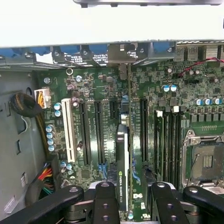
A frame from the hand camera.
When the motherboard at <191, 116> and the spot at <45, 15> are compared by camera distance, the farther is the motherboard at <191, 116>.
From the viewpoint of this photo, the spot at <152, 54> is 13.4 cm away.
Of the spot at <23, 110> and the spot at <204, 39>, the shallower in depth is the spot at <204, 39>.
A string stretched from the spot at <152, 54> to the motherboard at <191, 116> would measure 14.8 cm.
The real-world distance between the spot at <45, 15> and the spot at <23, 110> is approximately 12.2 cm.
